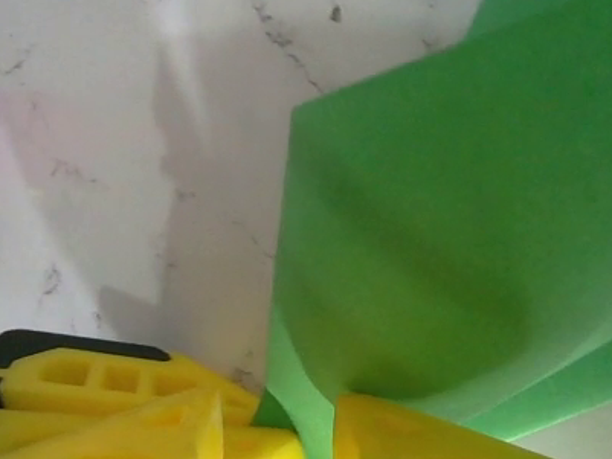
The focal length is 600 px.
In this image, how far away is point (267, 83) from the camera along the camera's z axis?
0.413ft

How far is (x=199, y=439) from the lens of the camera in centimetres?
7.6

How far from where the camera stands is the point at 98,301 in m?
0.176

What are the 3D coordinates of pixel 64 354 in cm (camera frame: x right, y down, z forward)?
(-5.4, 2.8, 13.3)

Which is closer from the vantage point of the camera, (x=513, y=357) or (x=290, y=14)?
(x=513, y=357)

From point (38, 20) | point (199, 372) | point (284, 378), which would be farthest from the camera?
point (38, 20)

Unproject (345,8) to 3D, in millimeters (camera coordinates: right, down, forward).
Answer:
(8, -42, 112)

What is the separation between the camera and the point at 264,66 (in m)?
0.126

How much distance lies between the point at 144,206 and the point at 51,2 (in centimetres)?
7.2

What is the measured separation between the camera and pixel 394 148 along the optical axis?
78mm

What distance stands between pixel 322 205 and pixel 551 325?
34 millimetres

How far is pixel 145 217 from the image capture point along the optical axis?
0.157 metres

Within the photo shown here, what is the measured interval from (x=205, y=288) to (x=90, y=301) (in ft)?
0.171

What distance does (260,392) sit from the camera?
0.140 meters

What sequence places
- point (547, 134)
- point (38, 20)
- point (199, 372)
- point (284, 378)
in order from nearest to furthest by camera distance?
1. point (547, 134)
2. point (284, 378)
3. point (199, 372)
4. point (38, 20)

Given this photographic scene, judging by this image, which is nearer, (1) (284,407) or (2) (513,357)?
(2) (513,357)

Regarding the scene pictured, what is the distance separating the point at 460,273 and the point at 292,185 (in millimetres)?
52

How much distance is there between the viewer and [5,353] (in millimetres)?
129

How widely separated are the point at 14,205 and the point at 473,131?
17.7cm

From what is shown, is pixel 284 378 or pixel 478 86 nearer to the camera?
pixel 478 86

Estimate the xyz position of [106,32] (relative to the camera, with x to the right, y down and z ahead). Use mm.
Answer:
(-54, -53, 157)

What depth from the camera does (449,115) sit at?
72mm

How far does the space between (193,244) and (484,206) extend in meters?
0.091
